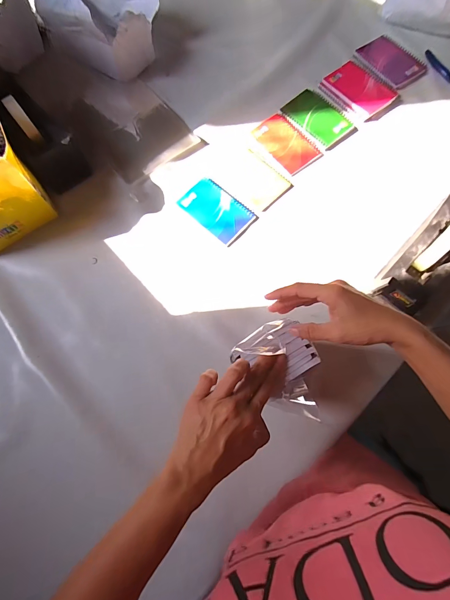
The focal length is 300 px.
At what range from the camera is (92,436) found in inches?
17.75

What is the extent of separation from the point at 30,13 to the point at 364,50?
2.277 ft

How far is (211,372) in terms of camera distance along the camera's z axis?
0.310m

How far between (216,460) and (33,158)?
21.42 inches

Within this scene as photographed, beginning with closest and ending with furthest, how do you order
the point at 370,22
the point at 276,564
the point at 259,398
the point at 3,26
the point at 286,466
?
the point at 276,564, the point at 259,398, the point at 286,466, the point at 3,26, the point at 370,22

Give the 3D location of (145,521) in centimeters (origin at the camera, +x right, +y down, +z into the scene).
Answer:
(-7.0, 19.5, 26.4)

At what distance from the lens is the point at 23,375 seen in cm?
46.2

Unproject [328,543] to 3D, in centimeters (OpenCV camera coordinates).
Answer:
(7.9, 18.5, 22.7)

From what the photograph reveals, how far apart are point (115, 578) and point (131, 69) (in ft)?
2.624

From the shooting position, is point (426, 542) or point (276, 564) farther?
point (276, 564)

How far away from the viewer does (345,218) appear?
0.519 m

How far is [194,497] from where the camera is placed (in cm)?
27.2

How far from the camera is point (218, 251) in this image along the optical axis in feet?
1.725

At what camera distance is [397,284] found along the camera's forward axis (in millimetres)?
406

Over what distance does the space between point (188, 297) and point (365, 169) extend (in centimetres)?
40.4

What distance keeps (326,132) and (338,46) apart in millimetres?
248

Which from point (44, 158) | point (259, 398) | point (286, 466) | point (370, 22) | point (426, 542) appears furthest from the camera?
point (370, 22)

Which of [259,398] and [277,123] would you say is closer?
[259,398]

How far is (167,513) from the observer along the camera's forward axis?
0.860 ft

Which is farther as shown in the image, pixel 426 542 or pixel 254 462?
pixel 254 462

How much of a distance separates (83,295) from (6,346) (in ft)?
0.449

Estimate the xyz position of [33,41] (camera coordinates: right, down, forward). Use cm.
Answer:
(-39.8, -53.7, 62.2)

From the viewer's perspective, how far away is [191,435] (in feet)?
0.954
